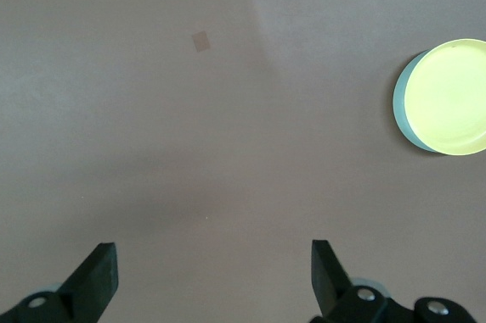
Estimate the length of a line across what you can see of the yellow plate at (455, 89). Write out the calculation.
Physical size ≈ 18.7 cm
Opposite edges: (454, 41), (454, 154)
Size in pixels = 154 - 41 = 113 px
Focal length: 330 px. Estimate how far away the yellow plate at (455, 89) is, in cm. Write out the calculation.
Distance = focal length * physical size / size in pixels = 330 * 18.7 / 113 = 54.6 cm
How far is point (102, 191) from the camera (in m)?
0.576
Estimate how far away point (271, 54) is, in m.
0.545
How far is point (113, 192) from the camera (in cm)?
57.6
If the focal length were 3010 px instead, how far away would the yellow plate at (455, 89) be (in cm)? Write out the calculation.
Distance = focal length * physical size / size in pixels = 3010 * 18.7 / 113 = 498.1 cm
